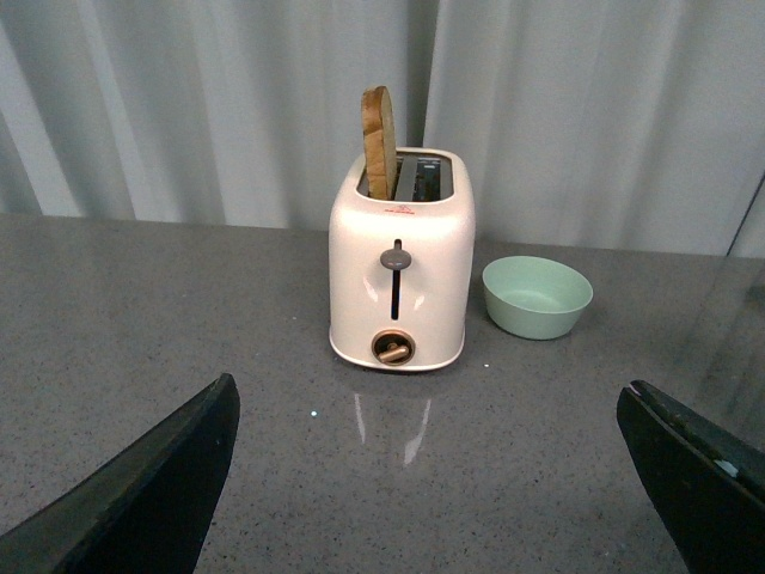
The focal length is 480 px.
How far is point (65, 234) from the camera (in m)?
0.723
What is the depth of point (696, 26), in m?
0.555
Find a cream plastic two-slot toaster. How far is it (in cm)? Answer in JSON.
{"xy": [402, 250], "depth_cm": 36.9}
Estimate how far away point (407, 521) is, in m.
0.330
